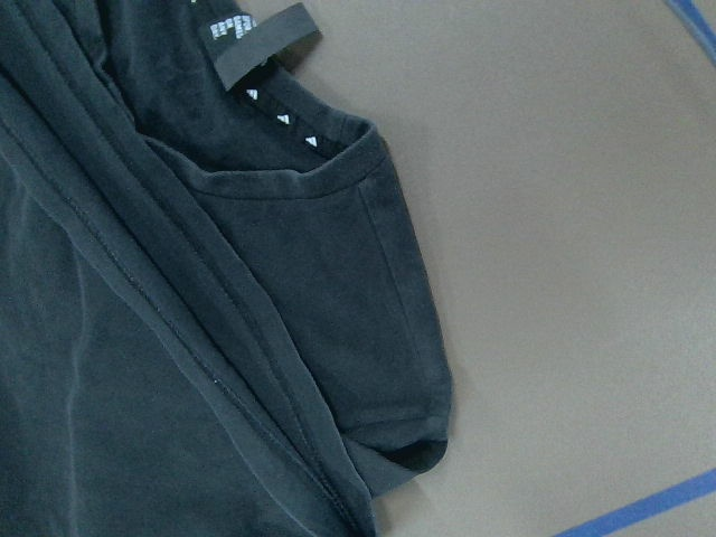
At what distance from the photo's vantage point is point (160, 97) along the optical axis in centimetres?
27.2

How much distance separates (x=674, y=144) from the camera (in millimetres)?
220

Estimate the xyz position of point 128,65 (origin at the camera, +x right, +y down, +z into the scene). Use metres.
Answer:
(-0.122, -0.107, 0.274)

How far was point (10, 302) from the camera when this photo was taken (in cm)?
31.7

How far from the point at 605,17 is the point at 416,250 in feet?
0.421

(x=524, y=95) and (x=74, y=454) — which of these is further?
(x=74, y=454)

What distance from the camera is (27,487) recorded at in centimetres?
34.3

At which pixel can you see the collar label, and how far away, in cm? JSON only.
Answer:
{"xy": [258, 44], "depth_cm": 25.0}

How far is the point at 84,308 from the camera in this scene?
30.1 centimetres

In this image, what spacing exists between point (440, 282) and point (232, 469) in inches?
6.47

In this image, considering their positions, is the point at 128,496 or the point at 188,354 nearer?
the point at 188,354

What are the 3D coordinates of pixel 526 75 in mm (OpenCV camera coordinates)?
(74, -85, 230)

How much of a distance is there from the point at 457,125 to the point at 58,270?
239 mm

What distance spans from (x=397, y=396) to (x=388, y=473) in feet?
0.139

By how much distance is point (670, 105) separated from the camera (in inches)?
8.58

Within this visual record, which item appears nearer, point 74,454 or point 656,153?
point 656,153

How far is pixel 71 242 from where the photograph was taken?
29.1 cm

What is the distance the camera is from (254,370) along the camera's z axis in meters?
0.281
